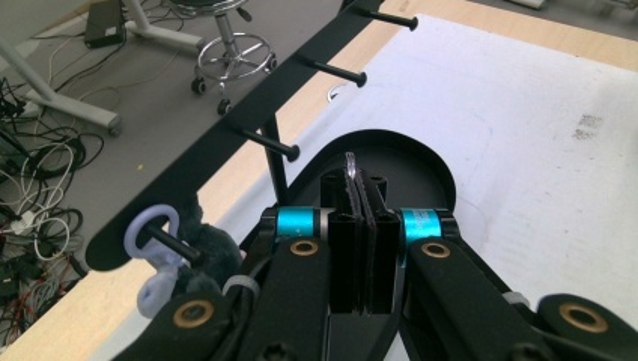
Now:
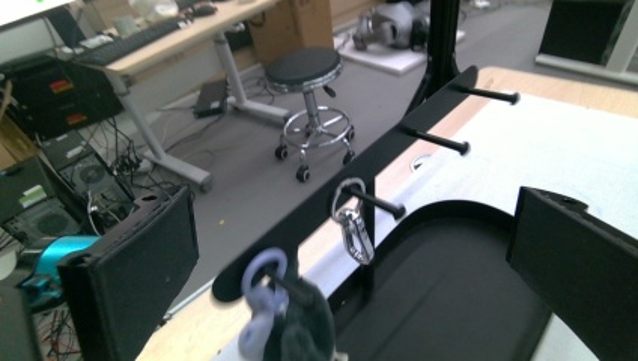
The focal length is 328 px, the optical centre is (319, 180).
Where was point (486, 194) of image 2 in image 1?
[399, 122]
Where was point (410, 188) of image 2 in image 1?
[326, 120]
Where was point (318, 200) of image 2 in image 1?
[206, 147]
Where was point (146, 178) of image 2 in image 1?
[36, 124]
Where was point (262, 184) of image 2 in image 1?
[181, 122]
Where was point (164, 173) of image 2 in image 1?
[59, 117]
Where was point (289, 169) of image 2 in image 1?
[209, 104]
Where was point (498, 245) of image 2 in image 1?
[407, 171]
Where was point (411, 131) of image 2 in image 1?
[310, 62]
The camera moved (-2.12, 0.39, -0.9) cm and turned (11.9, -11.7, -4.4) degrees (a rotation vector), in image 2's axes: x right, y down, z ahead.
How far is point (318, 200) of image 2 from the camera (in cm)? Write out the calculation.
Match in image 1: (206, 147)
Lens distortion: small
Corrected for the turn = (206, 147) rotated by (-11.9, 11.7, 4.4) degrees = (277, 210)
Shift in x = 277 − 318 = -41 px
Pixels from centre = 277 − 319 = -42 px
Depth = (focal length × move right − pixels from centre × move ahead) / shift = (328 × (-2.12) − (-42) × (-0.9)) / (-41) = (-695.36 − 37.8) / (-41) = -733.16 / (-41) = 17.9 cm
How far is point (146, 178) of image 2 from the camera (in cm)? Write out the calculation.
Match in image 1: (36, 124)
Lens distortion: small
Corrected for the turn = (36, 124) rotated by (-11.9, 11.7, 4.4) degrees = (142, 180)
Shift in x = 142 − 146 = -4 px, too small to triangulate
Depth ≈ 162.7 cm
